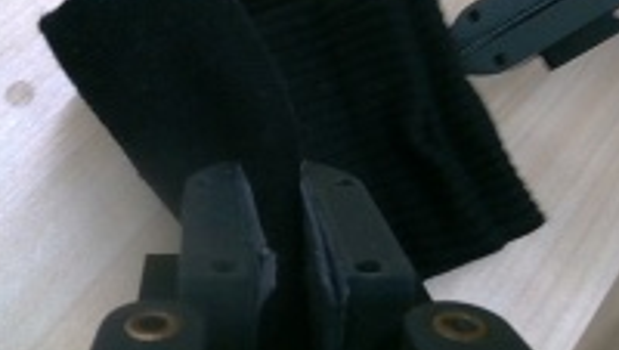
Now find how far point 289,13 is from point 614,233. Answer in meters. A rough figure will do. Return JSON.
Answer:
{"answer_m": 0.12}
I'm checking: point 490,292 further than 0.4 metres from the camera? Return JSON.
Answer:
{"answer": false}
Work out how far point 434,202 is from the camera's viewpoint. Answer in meters. A rough figure will do. Return JSON.
Answer:
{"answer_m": 0.17}
Camera-wise, point 595,246 or point 289,13, which is closer? Return JSON.
Answer:
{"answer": "point 289,13"}
Not the pixel distance, the real one: how far is point 595,125 from point 490,292, in meters? A rough figure will do. Return JSON.
Answer:
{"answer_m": 0.06}
Distance, point 595,246 to point 304,17, in meters? A rough figure will do. Return JSON.
Answer:
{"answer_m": 0.11}
What is the depth value of point 595,125, in meters? A rough figure will do. Return JSON.
Answer:
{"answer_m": 0.22}
